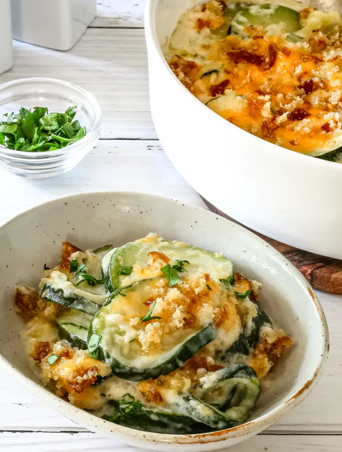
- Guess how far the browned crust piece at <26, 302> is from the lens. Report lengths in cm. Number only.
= 36.5
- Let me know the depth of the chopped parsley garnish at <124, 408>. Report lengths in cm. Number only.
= 32.6
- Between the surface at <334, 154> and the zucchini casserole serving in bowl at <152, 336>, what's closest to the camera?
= zucchini casserole serving in bowl at <152, 336>
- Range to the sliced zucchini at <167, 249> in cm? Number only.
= 38.0
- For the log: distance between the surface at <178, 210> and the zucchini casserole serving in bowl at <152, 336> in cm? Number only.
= 8.4
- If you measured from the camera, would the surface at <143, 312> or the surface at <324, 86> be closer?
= surface at <143, 312>
